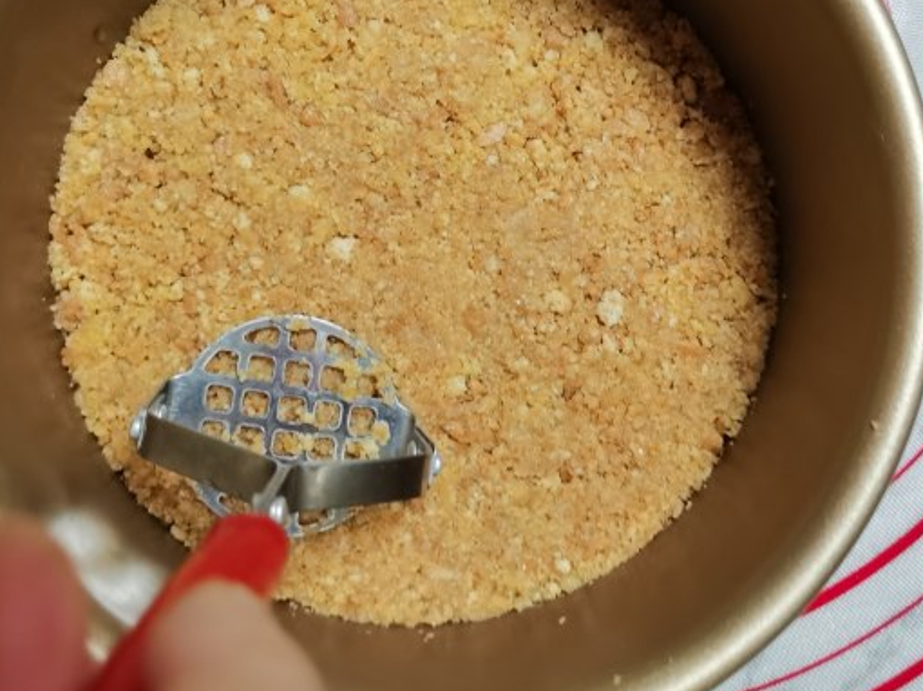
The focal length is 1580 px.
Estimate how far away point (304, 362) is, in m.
0.34
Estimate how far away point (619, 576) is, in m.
0.34
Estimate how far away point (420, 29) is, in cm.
34.4
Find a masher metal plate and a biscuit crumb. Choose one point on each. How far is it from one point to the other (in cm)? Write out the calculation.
Masher metal plate: at (294, 402), depth ≈ 33.3 cm
Biscuit crumb: at (429, 236), depth ≈ 34.1 cm
Offset in the image plane ≈ 4.6 cm
Depth offset = 34.1 − 33.3 = 0.8 cm
Total distance = √(offset in the image plane² + depth offset²) = √(4.6² + 0.8²) = 4.7 cm
